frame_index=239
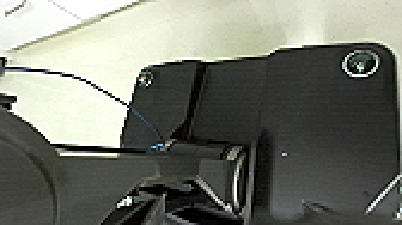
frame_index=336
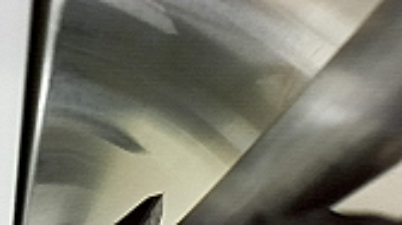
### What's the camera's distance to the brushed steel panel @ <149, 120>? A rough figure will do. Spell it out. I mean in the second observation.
Seventeen centimetres

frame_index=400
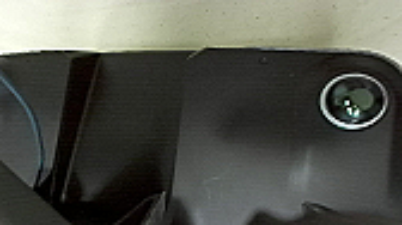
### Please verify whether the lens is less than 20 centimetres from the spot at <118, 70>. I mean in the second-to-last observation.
Yep

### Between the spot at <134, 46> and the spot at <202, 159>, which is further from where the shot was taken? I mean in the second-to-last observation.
The spot at <202, 159>

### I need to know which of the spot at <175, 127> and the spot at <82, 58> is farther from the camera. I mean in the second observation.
The spot at <175, 127>

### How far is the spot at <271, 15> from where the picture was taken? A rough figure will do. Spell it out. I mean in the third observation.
Fifty centimetres

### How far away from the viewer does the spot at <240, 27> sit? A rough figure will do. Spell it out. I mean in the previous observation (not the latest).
Thirteen centimetres

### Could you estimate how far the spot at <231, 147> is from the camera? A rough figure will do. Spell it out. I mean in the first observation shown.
Forty-one centimetres

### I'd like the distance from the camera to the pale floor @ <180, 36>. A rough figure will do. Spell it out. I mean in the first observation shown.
One hundred centimetres

